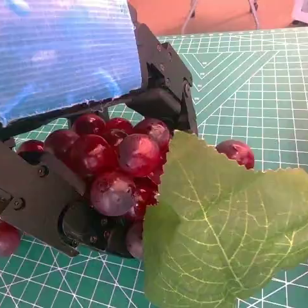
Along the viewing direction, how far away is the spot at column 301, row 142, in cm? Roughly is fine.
Approximately 15 centimeters

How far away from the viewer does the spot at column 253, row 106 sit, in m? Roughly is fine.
Approximately 0.18 meters

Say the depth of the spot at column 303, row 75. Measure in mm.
Approximately 193 millimeters

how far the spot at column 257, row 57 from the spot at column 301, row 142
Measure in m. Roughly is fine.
Approximately 0.10 meters

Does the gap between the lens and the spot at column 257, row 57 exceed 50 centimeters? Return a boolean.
False

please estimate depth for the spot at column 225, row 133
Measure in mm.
Approximately 168 millimeters

